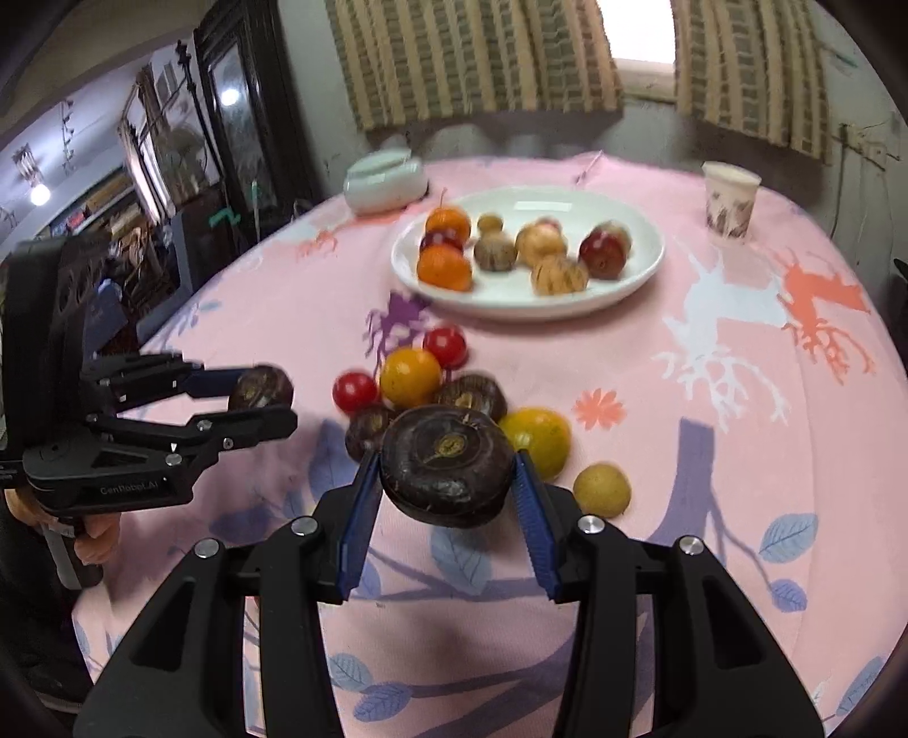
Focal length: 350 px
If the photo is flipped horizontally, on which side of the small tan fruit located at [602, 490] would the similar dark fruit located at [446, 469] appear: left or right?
right

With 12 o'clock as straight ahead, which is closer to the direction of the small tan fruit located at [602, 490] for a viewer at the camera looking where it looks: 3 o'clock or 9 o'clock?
3 o'clock

